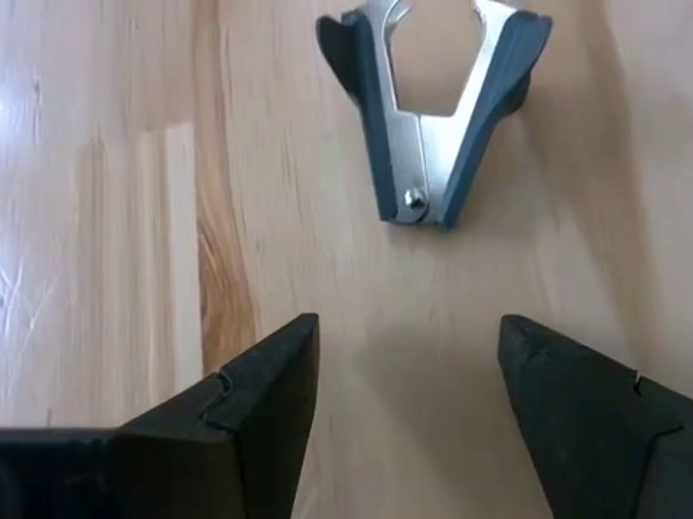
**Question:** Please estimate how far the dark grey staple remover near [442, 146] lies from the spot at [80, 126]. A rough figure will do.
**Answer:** Roughly 12 cm.

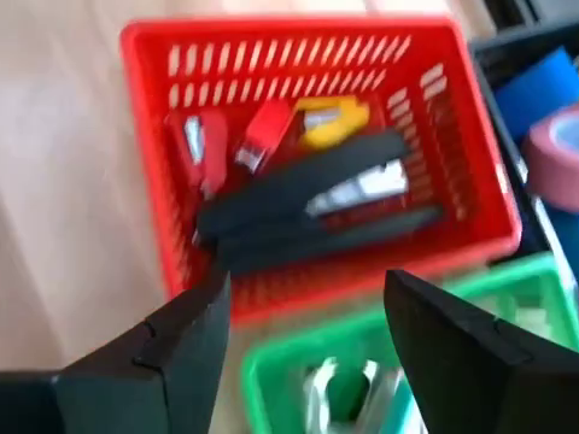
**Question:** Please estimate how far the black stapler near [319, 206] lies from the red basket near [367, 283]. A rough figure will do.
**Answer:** Roughly 5 cm.

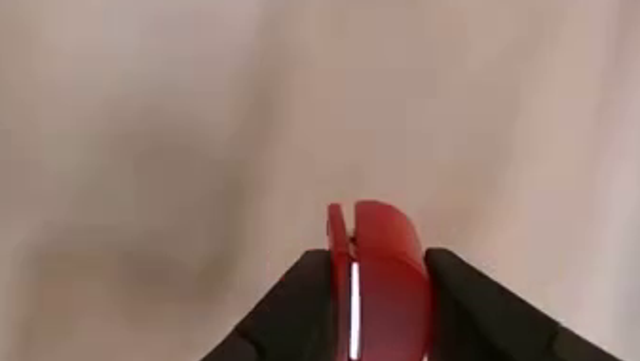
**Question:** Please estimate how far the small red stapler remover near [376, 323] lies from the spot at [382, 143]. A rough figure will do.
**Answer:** Roughly 5 cm.

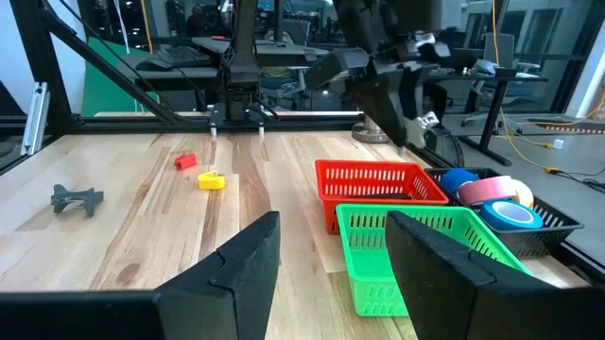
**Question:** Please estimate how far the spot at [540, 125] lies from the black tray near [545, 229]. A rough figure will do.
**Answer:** Roughly 446 cm.

